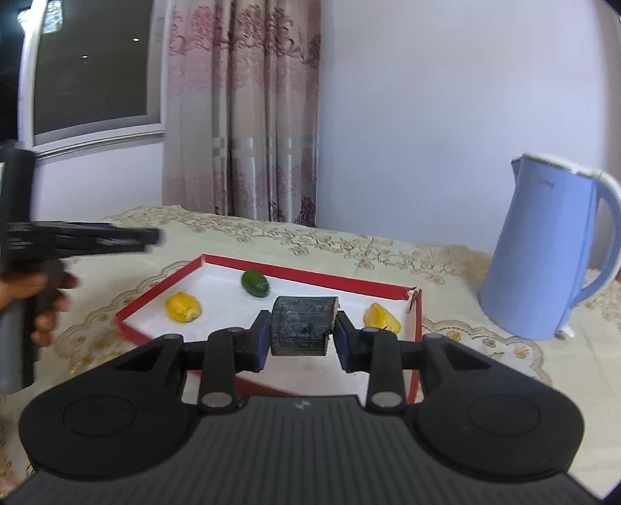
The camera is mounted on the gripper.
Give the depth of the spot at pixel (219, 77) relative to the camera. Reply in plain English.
Around 32.8in.
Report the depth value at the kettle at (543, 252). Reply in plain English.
It's about 10.3in away.
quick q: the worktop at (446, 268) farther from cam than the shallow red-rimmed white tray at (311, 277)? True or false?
true
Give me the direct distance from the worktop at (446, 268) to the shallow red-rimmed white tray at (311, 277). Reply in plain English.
About 10.0in apart.
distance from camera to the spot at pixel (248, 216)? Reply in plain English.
Roughly 40.4in.
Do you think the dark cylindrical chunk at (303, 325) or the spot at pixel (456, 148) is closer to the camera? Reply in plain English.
The closer one is the dark cylindrical chunk at (303, 325).
